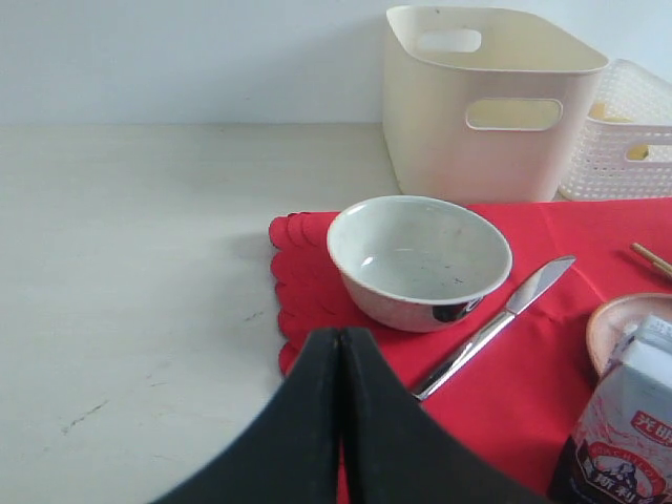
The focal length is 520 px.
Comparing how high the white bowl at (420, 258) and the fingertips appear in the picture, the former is higher.
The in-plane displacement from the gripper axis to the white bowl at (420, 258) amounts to 66 mm to the right and 92 mm down.
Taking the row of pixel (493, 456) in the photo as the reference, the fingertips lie above it.
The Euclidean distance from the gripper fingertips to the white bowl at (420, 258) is 292 mm.
